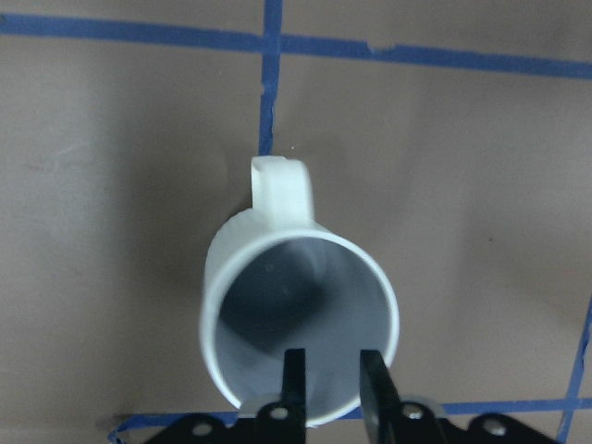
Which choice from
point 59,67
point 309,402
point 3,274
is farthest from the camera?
point 3,274

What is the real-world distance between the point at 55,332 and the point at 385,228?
21.7 centimetres

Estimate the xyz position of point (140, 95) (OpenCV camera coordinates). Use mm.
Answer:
(-88, -69, 237)

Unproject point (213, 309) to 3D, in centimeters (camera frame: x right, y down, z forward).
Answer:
(-4.2, 4.2, 20.5)

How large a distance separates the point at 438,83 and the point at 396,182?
0.208ft

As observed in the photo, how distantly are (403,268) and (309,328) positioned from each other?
0.080m

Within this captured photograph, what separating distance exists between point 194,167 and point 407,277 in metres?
0.154

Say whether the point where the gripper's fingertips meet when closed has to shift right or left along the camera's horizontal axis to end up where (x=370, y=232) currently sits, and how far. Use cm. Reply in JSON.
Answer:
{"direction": "right", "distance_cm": 3.3}

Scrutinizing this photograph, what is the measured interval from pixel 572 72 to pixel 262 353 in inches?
9.95

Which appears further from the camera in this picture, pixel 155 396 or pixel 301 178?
pixel 155 396

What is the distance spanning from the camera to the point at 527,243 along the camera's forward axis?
0.953 feet

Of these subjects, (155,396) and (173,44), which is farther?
(155,396)

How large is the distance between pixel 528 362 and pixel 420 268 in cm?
11.9

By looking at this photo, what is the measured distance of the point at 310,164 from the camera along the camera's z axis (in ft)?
0.845

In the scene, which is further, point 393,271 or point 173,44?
point 393,271

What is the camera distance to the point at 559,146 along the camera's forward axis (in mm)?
276

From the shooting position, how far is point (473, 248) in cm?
28.6

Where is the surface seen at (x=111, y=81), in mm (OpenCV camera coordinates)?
(-103, -76, 233)

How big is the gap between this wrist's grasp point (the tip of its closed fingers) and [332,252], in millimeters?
100

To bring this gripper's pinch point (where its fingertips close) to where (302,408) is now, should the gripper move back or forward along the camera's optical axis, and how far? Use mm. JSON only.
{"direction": "back", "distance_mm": 42}

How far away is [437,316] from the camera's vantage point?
0.296m

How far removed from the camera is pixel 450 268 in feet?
0.944

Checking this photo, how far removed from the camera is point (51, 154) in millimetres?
239

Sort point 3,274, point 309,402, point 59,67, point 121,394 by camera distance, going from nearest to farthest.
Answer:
point 309,402 → point 59,67 → point 3,274 → point 121,394

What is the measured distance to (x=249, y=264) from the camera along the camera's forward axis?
24.3 cm

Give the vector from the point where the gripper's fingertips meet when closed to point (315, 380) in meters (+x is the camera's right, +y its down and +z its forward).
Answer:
(-0.004, 0.019, 0.048)

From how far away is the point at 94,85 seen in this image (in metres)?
0.232
